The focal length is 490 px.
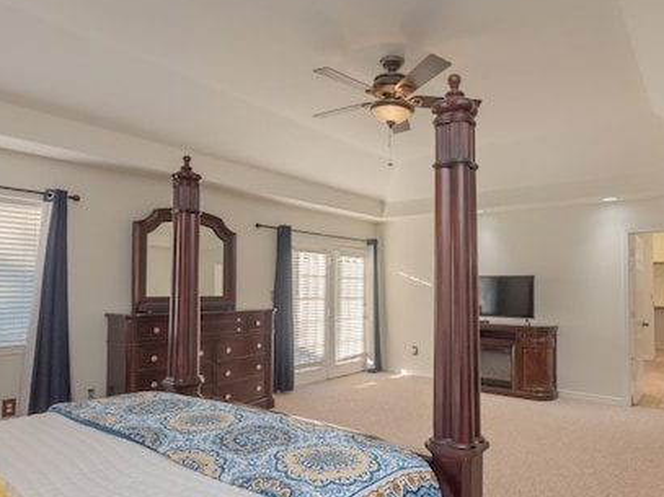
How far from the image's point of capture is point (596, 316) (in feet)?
17.5

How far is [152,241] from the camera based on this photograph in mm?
4910

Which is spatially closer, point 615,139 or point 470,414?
point 470,414

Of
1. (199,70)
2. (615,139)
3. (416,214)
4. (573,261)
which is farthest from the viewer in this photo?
(416,214)

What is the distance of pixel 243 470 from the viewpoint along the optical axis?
1575 millimetres

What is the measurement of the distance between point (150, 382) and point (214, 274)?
4.66 feet

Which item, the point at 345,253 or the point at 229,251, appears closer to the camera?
the point at 229,251

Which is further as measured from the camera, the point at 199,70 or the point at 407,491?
the point at 199,70

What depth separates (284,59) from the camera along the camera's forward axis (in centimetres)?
355

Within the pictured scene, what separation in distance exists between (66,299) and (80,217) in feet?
2.45

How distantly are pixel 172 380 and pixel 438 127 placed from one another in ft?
6.85

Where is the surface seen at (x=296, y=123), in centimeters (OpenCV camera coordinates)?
(-32, -119, 488)

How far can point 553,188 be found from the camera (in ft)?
17.5

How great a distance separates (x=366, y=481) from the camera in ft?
4.86

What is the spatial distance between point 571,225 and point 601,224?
32 cm

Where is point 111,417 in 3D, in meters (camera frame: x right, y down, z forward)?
(-0.98, 0.77, 2.25)

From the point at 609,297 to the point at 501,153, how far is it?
2.03m

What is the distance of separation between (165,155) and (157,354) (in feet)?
5.85

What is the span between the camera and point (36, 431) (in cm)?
220

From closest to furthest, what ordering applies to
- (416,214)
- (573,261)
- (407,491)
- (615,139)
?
(407,491)
(615,139)
(573,261)
(416,214)

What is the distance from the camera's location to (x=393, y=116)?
326 centimetres

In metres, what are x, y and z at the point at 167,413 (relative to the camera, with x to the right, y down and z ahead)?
(-0.74, 0.76, 2.28)

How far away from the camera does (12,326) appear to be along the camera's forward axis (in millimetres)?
4157
